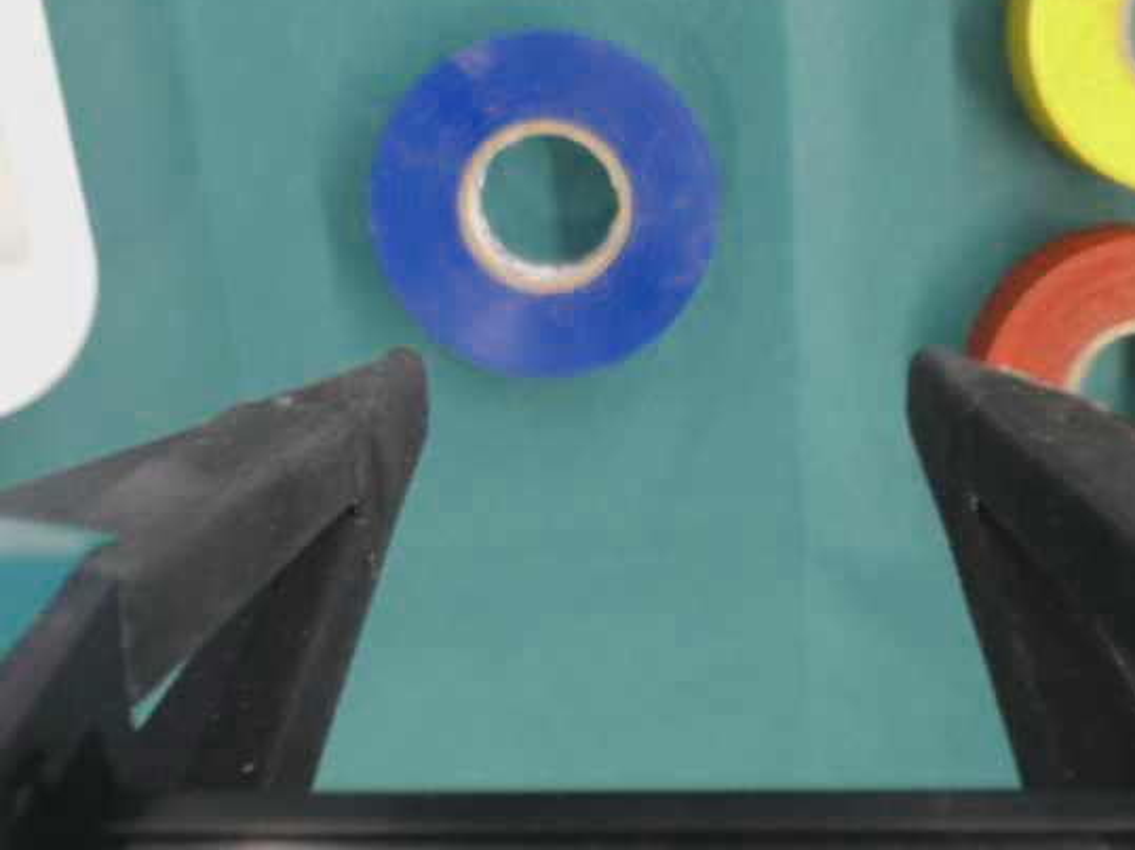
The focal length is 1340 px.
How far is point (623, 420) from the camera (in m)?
0.317
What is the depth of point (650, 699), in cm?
33.3
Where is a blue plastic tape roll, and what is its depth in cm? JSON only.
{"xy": [522, 317], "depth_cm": 29.6}
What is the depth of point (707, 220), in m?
0.291
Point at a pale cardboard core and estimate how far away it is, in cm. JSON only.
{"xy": [541, 279], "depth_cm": 29.8}
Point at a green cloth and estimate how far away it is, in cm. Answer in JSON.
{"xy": [667, 574], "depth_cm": 32.6}
